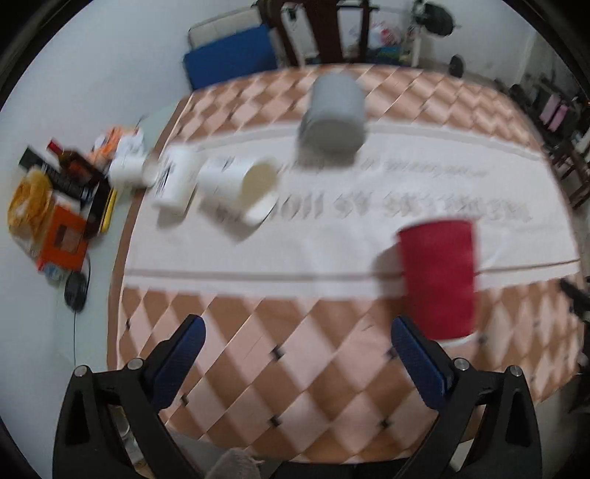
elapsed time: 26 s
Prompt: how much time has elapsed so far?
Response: 26 s have elapsed.

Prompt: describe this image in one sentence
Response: A gripper's two fingers reach over a table with a brown and white diamond-patterned cloth, where several paper cups are standing or lying, with assorted clutter off to the left.

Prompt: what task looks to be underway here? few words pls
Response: picking up or arranging cups

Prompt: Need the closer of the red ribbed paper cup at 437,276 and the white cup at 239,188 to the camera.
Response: The closer one is the red ribbed paper cup.

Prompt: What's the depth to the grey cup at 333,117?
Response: About 218 mm from the camera.

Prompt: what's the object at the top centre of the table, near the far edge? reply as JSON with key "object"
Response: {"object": "grey cup"}

